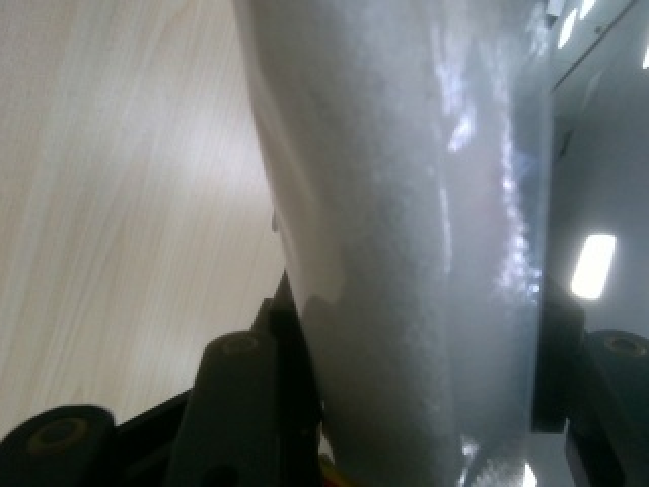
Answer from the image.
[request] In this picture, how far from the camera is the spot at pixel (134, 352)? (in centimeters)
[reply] 29.6 cm
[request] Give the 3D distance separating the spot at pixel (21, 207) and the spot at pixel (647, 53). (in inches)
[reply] 163.6 in
